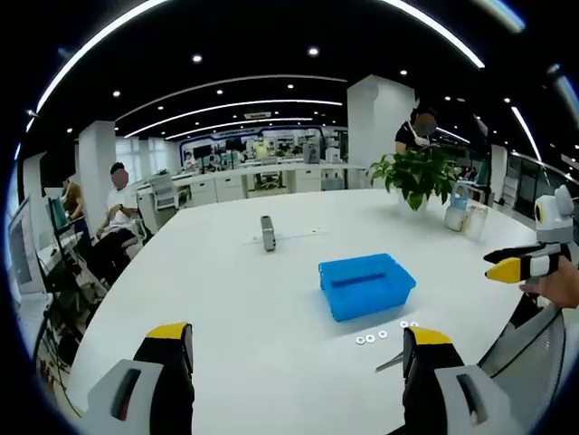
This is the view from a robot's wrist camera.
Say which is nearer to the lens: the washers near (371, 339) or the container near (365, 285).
the washers
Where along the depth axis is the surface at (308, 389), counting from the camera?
19.6 cm
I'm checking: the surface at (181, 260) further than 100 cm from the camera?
no
